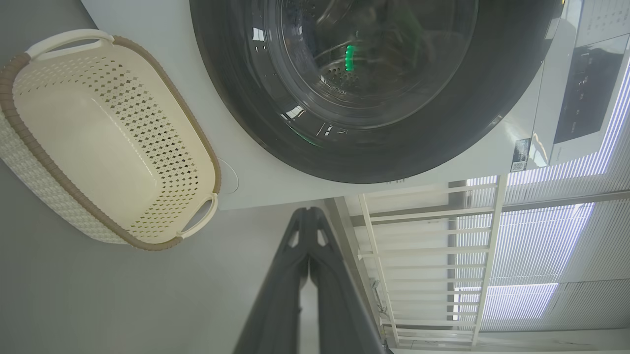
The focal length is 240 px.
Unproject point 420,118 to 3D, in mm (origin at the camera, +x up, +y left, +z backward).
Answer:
(81, -155, -357)

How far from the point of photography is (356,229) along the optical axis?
1.745m

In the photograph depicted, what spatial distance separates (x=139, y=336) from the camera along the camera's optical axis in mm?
392

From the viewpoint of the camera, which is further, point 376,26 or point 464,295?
point 464,295

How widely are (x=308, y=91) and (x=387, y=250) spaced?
1629mm

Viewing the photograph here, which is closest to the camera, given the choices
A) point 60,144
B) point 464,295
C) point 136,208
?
point 60,144

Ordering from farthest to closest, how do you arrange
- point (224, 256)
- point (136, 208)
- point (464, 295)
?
point (464, 295)
point (224, 256)
point (136, 208)

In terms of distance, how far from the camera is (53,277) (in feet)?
1.001

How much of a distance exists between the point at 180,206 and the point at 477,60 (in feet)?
1.703

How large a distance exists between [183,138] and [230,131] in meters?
0.085

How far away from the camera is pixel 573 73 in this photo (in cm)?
30.3

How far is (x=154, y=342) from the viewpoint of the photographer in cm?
41.3

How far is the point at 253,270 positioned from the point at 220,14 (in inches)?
25.80

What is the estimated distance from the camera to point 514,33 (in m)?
0.269

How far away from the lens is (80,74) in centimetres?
30.9

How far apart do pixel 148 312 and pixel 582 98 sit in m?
0.775

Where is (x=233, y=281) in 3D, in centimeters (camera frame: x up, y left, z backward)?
(-29.1, 22.0, -62.9)

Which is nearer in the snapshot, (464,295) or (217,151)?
(217,151)

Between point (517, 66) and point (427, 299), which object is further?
point (427, 299)

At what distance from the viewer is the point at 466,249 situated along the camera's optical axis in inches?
63.00

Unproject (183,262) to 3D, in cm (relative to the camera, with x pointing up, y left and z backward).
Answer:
(-19.2, 28.3, -50.2)

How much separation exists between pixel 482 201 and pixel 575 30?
1.329 m

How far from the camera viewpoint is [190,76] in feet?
1.320
